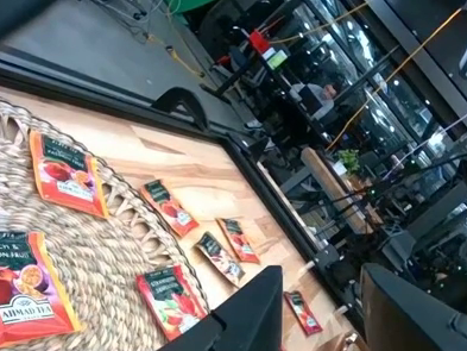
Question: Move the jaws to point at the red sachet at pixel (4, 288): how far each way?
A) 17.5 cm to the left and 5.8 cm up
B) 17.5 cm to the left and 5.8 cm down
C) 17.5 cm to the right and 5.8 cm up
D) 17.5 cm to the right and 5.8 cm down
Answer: B)

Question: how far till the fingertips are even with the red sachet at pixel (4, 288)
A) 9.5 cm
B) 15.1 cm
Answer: A)

